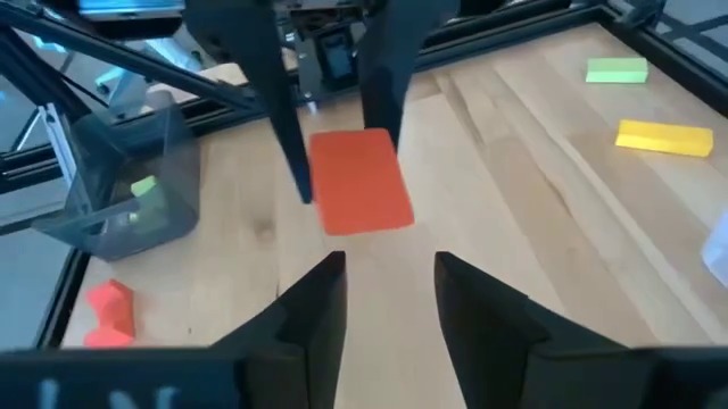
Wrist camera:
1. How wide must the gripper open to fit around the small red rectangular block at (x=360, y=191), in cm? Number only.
3.0
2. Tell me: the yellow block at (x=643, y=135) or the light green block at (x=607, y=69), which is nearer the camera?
yellow block
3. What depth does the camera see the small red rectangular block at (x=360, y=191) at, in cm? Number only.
12.3
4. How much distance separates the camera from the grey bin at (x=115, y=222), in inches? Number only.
14.7
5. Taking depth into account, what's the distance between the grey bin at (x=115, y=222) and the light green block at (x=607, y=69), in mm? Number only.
569
